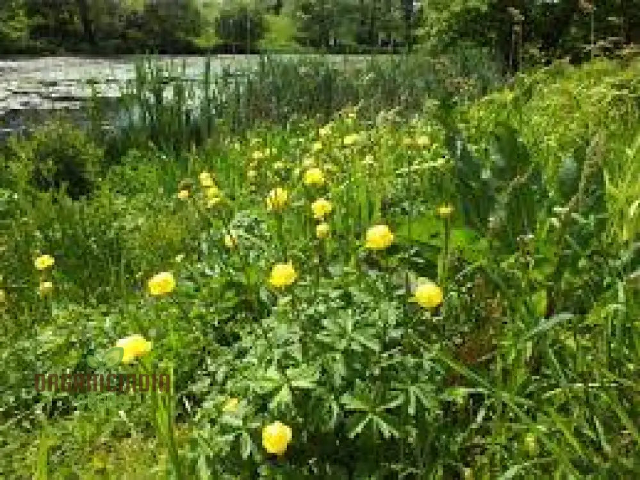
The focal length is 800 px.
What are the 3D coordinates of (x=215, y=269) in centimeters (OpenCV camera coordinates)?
(-33, 9, 249)

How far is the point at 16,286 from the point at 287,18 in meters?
42.0

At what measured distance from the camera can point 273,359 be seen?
1731 millimetres

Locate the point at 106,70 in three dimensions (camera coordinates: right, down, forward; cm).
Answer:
(-472, -375, 1755)

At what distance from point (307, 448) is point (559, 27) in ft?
35.4

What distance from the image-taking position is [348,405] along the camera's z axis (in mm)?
1614

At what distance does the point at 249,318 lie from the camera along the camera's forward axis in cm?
234

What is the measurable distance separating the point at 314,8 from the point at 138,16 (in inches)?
349

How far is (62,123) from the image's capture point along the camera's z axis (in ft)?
19.3

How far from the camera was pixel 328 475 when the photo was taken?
1.70 meters

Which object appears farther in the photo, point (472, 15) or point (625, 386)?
point (472, 15)

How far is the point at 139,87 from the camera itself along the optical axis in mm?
6126

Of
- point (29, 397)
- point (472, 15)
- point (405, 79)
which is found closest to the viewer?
point (29, 397)

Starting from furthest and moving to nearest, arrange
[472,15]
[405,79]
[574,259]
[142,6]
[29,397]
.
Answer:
[142,6], [472,15], [405,79], [29,397], [574,259]

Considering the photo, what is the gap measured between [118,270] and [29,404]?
1.02 m

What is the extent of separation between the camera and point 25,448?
2.24 m

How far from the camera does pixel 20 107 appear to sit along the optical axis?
32.8 feet

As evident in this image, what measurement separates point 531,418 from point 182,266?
4.92 ft

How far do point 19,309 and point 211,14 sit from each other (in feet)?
130

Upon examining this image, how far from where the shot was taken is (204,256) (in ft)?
9.55

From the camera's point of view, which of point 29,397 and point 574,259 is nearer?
point 574,259

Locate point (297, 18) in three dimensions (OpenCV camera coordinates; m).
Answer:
(-1.15, -11.34, 40.66)

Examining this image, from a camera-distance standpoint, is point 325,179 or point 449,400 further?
point 325,179
